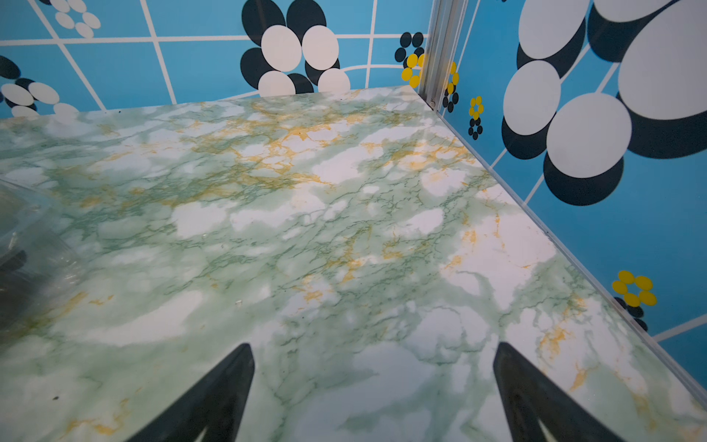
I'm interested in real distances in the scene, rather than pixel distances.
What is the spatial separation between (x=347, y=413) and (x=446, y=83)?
0.49 metres

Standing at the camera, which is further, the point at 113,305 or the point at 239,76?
the point at 239,76

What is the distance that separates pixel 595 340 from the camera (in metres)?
0.18

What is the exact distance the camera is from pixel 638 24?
0.21m

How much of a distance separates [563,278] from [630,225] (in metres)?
0.10

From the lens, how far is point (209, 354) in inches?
6.08

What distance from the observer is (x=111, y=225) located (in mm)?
210

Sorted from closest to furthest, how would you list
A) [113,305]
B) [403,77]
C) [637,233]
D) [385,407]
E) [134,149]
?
[385,407] → [113,305] → [637,233] → [134,149] → [403,77]

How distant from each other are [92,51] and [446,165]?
0.47 metres

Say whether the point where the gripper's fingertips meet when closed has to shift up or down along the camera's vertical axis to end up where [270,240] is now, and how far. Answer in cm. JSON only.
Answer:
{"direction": "up", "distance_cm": 3.1}

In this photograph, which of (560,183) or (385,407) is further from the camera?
(560,183)

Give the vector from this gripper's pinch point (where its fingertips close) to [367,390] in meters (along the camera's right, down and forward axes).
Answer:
(0.000, 0.048, 0.054)

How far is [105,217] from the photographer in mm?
215

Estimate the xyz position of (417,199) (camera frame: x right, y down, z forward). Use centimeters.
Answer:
(5.3, -1.7, 25.9)

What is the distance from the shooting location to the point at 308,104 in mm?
378

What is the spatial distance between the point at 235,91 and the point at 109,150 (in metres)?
0.18

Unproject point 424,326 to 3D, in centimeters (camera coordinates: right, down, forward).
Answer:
(4.1, 7.3, 17.6)

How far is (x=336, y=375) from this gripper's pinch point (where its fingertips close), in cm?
7.4

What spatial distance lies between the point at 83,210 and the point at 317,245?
211 mm

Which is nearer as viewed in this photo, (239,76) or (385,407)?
(385,407)

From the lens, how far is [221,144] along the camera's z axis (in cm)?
29.6

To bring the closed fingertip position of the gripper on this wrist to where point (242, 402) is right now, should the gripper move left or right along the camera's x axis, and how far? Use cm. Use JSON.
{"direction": "left", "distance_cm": 5.0}

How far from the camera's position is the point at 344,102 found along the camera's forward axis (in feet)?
1.28

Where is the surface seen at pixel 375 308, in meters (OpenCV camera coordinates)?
(0.007, 0.063, 0.181)

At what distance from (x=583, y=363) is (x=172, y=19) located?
1.767ft

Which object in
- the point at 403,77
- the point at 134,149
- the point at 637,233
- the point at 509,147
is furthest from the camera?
the point at 403,77

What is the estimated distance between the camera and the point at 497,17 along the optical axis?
0.34 meters
